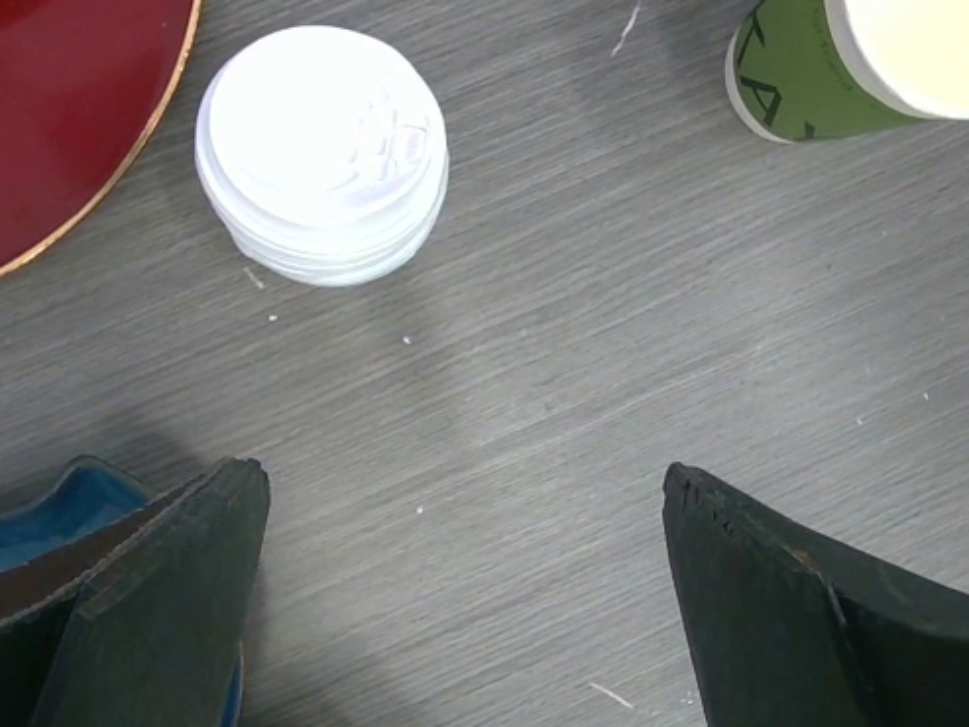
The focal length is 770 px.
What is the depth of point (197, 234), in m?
0.31
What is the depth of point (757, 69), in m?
0.29
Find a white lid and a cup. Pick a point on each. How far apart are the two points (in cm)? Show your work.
White lid: at (327, 124), depth ~ 27.2 cm
Cup: at (323, 164), depth ~ 27.0 cm
Gap across the image ~ 1.5 cm
Depth gap = 27.2 - 27.0 = 0.2 cm
Straight-line distance = sqrt(gap across the image**2 + depth gap**2) = sqrt(1.5**2 + 0.2**2) = 1.5 cm
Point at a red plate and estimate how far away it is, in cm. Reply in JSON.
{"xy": [20, 32], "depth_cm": 29.4}
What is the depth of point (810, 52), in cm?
25.1
